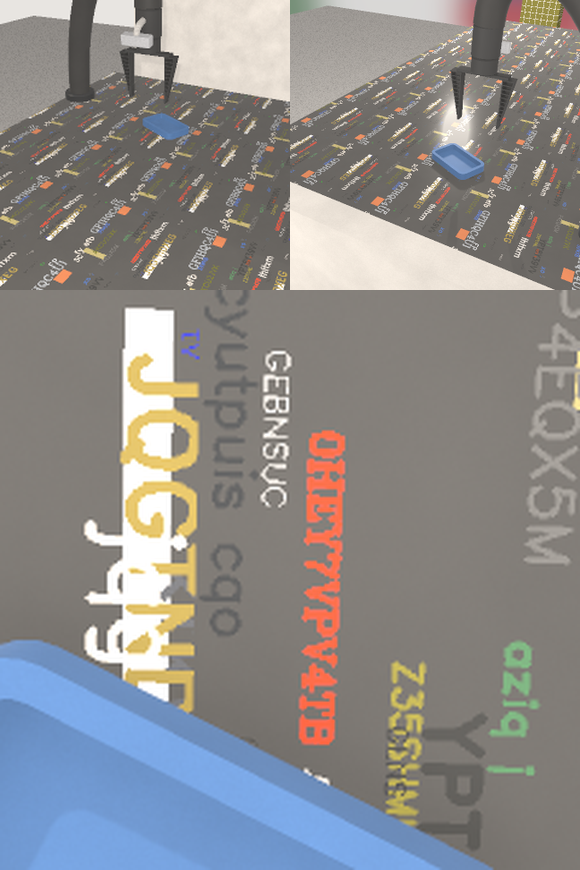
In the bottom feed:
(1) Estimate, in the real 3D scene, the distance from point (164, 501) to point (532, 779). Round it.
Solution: 9cm
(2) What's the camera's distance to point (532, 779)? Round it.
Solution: 24cm
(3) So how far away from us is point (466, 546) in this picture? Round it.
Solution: 23cm
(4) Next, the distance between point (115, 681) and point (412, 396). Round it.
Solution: 7cm
